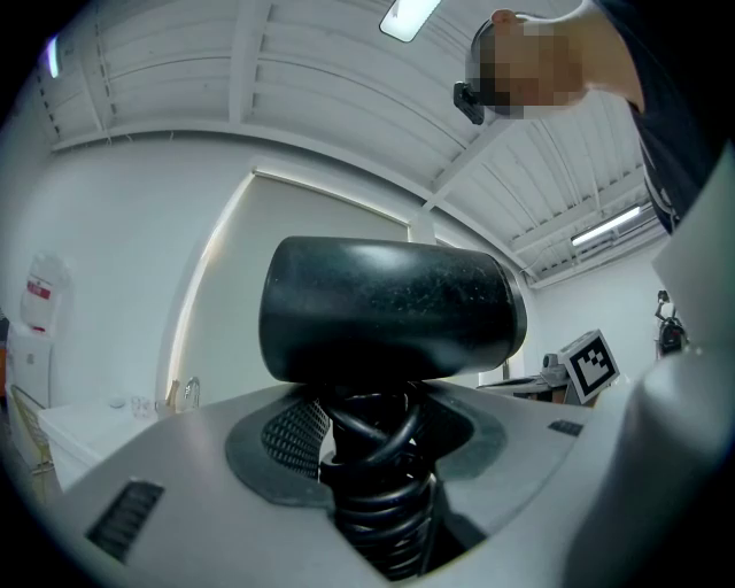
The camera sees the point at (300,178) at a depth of 1312 millimetres.
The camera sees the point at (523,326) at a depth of 82 millimetres.
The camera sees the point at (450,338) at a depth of 77 millimetres.
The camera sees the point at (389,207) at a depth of 1647 millimetres.
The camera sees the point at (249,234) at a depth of 1042 millimetres.
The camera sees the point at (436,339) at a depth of 77 millimetres.
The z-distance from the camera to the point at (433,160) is 1431 millimetres.
